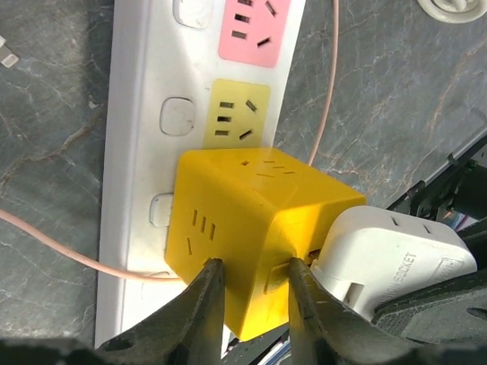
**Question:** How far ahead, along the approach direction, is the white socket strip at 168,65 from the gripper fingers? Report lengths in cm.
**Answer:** 5.6 cm

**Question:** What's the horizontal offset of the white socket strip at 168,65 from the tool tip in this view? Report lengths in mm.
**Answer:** 32 mm to the left

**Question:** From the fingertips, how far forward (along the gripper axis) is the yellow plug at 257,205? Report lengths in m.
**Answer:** 0.009 m

